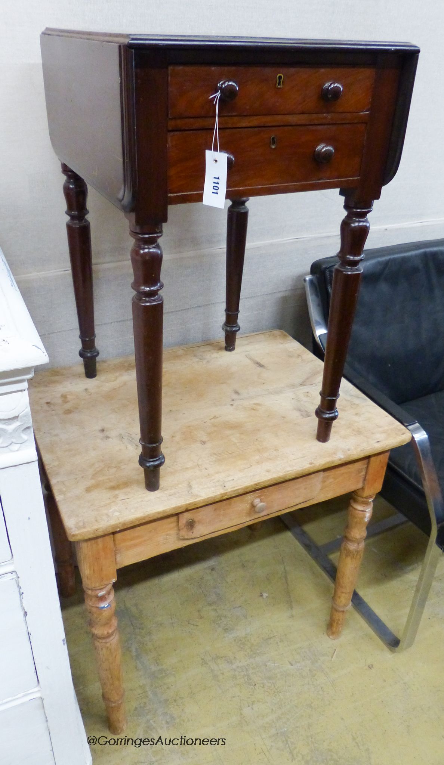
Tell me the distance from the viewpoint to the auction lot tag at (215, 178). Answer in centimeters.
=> 109.9 cm
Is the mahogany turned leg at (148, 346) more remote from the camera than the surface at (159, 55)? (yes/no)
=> Yes
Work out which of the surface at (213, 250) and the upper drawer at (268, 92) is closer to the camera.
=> The upper drawer at (268, 92)
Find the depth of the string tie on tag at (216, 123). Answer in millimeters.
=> 1072 mm
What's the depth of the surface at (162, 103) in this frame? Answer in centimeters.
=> 101.9 cm
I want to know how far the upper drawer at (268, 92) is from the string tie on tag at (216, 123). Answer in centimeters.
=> 8.8 cm
